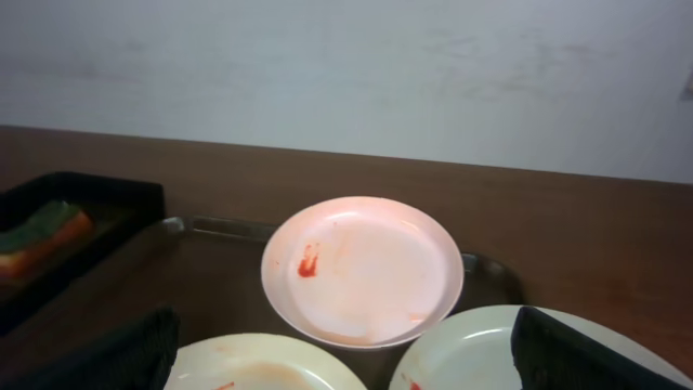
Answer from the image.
Tell me which of the point at [619, 362] and the point at [635, 87] sits nearer to the lens.
=> the point at [619, 362]
Calculate the distance from the point at [156, 160] to the point at [175, 118].
=> 0.117m
farther from camera: the point at [456, 259] or the point at [156, 160]?
=> the point at [156, 160]
depth from camera for the point at [175, 118]
=> 0.686m
What's the z-distance of the point at [44, 30] from the camera?
=> 0.655m
What is the depth value of the point at [419, 329]?
=> 0.286m
